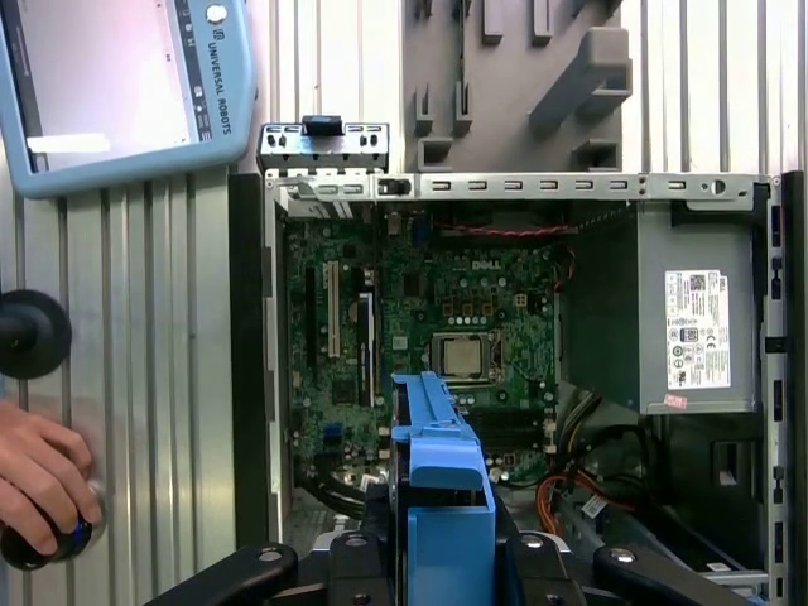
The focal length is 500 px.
<question>Would a 6 centimeters slot accommodate the grey power supply widthwise?</question>
<answer>No</answer>
<question>The grey power supply at (689, 316) from the tablet at (115, 89), distance? Roughly is fine.</question>
<answer>About 50 centimeters</answer>
<question>Quick one: the grey power supply or the tablet, which is farther out from the camera?</question>
<answer>The tablet</answer>
